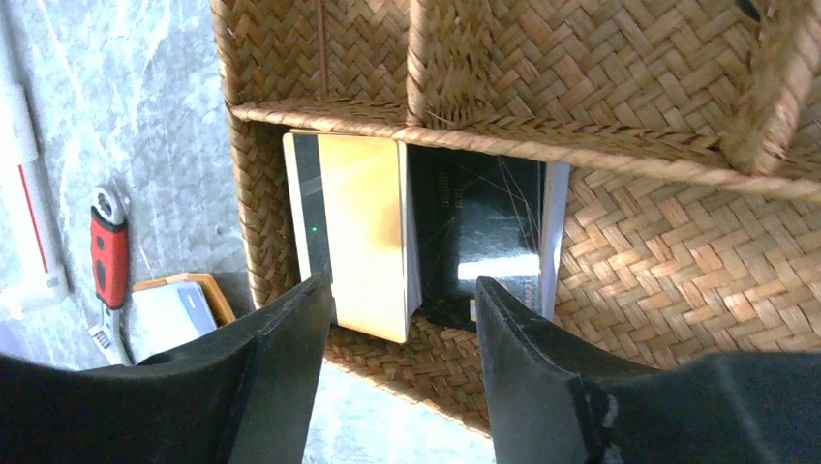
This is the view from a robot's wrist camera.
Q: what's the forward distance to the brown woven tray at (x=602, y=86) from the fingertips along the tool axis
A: I'd say 5.4 cm.
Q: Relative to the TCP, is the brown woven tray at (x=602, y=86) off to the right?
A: Yes.
